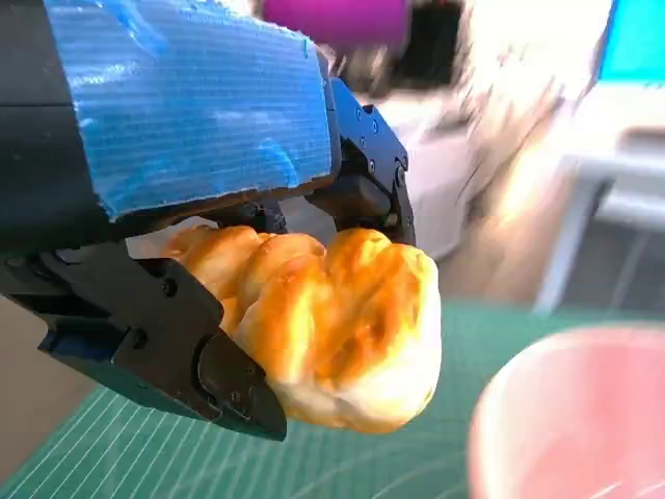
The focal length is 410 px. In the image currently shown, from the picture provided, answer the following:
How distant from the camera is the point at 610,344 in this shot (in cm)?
20.4

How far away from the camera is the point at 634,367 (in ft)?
0.668

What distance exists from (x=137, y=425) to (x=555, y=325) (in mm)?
339

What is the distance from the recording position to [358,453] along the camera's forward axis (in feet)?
0.765

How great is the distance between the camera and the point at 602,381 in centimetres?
20.7

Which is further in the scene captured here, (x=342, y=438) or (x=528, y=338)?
(x=528, y=338)

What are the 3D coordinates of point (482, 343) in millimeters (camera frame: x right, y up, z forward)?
(124, -75, 332)

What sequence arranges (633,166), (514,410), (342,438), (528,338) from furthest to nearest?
(633,166)
(528,338)
(342,438)
(514,410)

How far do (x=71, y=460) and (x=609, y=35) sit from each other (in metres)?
1.207

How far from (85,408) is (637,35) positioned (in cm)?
119.7

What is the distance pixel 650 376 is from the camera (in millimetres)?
202

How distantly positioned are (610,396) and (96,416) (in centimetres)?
29.2

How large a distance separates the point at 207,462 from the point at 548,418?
17.9 centimetres

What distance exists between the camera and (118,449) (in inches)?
8.95

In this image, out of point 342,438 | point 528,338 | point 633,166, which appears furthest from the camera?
point 633,166

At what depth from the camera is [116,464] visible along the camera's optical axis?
8.60 inches

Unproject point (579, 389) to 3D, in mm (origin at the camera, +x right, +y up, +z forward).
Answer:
(126, -70, 205)

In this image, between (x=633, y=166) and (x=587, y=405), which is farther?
(x=633, y=166)

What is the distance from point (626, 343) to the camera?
203mm

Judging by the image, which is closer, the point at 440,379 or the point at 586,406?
the point at 586,406

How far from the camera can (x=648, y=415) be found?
20.5 cm

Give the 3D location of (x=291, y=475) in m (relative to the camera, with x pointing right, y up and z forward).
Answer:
(-0.021, -0.121, 0.219)

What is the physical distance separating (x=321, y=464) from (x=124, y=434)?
0.117 metres
